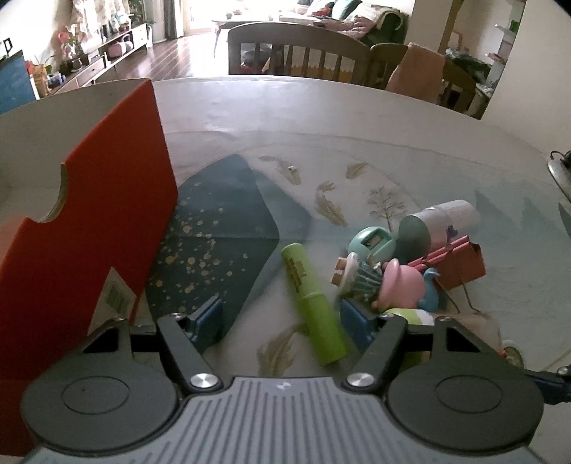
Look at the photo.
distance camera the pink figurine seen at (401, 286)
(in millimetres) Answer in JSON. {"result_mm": 154}
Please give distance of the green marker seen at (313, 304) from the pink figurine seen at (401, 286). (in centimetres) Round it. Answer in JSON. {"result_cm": 6}
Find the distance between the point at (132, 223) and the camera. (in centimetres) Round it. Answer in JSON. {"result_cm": 15}
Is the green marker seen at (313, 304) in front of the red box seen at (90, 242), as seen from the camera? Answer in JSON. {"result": false}
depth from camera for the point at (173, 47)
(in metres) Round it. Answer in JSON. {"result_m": 2.91}
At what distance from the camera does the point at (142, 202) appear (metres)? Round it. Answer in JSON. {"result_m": 0.16}
